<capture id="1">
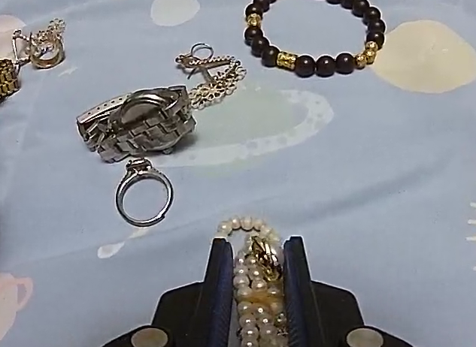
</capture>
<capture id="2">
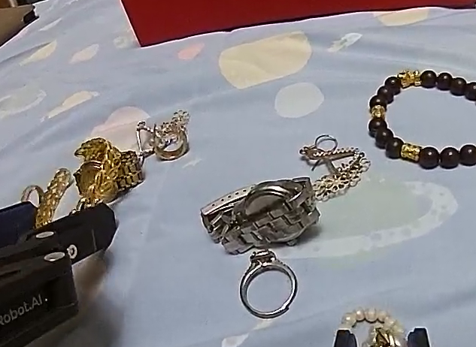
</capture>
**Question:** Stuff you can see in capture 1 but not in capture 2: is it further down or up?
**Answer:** down

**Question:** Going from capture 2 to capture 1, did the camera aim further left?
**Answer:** no

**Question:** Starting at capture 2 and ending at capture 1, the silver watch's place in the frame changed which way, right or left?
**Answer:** left

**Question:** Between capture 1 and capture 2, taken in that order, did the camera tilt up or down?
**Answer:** up

